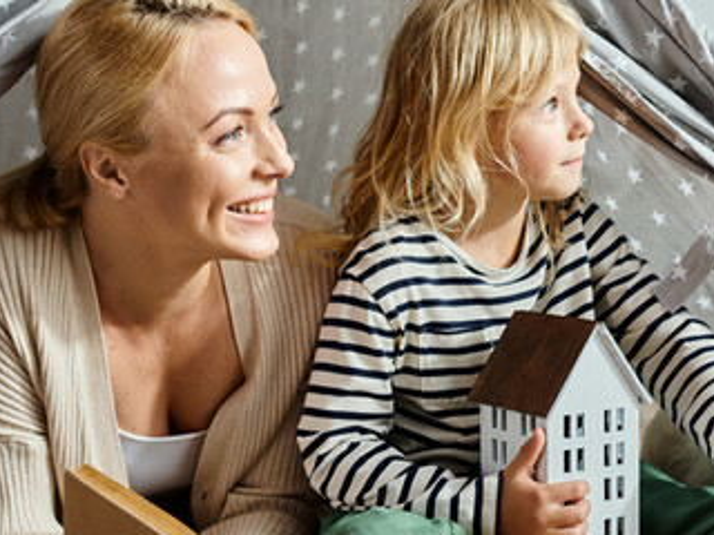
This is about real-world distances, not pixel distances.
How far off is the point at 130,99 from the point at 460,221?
253mm

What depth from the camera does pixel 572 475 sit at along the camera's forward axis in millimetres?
1029

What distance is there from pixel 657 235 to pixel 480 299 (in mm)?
358

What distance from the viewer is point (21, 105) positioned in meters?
1.60

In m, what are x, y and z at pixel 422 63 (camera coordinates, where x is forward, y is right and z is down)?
(1.13, 0.05, -0.15)

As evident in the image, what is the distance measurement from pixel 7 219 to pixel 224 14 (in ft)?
0.75

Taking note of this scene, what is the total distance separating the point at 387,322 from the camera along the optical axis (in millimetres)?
1121

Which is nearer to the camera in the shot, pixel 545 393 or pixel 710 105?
pixel 545 393

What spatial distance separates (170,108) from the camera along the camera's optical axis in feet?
3.56

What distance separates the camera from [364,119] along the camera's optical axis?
5.11ft

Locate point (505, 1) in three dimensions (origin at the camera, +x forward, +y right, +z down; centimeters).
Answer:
(112, 11, -19)

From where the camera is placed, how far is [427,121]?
3.69 ft

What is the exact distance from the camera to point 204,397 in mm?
1216

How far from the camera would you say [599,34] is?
128 cm

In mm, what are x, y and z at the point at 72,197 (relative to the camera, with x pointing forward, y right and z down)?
(1188, -209, -52)

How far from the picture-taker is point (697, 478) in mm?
1327

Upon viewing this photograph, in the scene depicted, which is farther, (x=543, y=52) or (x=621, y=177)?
(x=621, y=177)

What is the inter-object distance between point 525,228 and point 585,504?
10.2 inches

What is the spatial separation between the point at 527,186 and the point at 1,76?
39cm

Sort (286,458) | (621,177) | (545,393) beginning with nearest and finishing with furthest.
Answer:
(545,393) → (286,458) → (621,177)

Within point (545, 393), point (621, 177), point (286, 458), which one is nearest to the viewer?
point (545, 393)

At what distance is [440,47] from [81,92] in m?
0.25

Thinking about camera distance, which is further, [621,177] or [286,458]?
[621,177]
